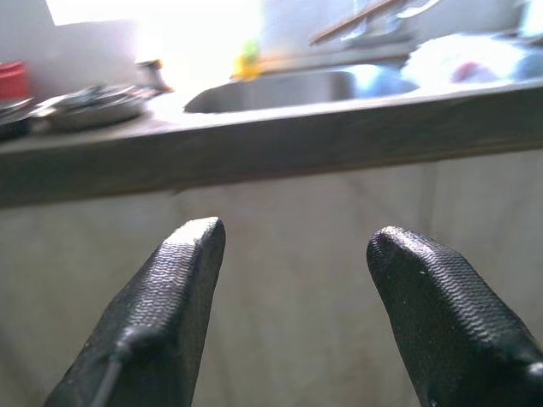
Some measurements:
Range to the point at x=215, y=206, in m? 0.532 metres
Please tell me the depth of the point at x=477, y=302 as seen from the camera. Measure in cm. 6.3 centimetres
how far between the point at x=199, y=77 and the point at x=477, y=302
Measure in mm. 991 millimetres
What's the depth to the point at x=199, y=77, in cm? 95.4 centimetres
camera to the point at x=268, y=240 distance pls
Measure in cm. 56.5 centimetres
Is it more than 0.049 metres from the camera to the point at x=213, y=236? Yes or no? yes
